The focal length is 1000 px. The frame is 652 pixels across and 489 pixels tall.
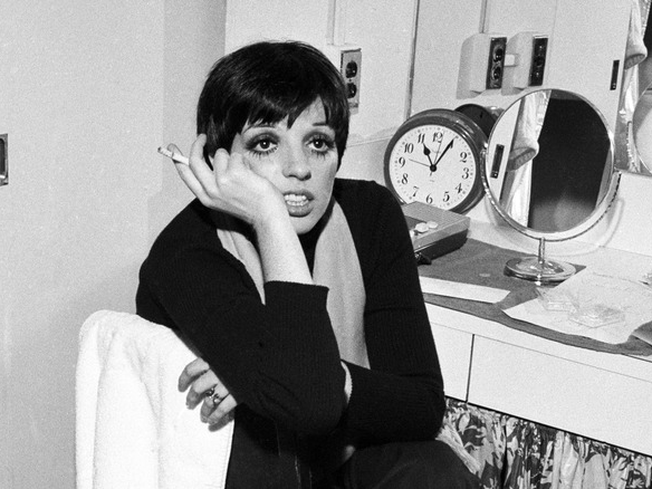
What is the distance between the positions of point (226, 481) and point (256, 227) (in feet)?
1.04

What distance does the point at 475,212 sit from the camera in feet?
7.63

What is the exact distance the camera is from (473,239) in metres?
2.18

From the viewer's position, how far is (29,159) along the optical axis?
5.98 feet

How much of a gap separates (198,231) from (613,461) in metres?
0.83

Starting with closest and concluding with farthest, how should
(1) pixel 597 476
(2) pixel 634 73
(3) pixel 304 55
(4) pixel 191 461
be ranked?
(4) pixel 191 461, (3) pixel 304 55, (1) pixel 597 476, (2) pixel 634 73

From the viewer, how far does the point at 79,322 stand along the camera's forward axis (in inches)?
80.2

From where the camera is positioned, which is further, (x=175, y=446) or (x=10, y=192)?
(x=10, y=192)

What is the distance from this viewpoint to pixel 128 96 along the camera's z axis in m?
2.04

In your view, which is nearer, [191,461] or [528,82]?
[191,461]

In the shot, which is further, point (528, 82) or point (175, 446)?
point (528, 82)

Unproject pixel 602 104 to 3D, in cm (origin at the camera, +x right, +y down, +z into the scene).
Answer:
(59, -30, 213)

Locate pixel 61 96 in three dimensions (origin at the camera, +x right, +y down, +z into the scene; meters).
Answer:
(-0.49, -0.28, 1.87)

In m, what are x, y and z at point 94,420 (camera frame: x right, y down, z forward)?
(-0.28, 0.21, 1.21)

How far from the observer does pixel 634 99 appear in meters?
2.10

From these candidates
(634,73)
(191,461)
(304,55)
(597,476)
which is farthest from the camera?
(634,73)

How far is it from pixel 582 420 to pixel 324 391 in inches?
26.0

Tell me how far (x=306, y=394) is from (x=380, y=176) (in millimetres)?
1266

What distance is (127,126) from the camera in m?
2.05

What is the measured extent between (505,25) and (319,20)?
0.45 m

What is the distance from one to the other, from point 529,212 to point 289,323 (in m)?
0.96

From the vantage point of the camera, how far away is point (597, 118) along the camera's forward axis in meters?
2.00

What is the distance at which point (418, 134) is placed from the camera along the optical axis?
7.46 feet
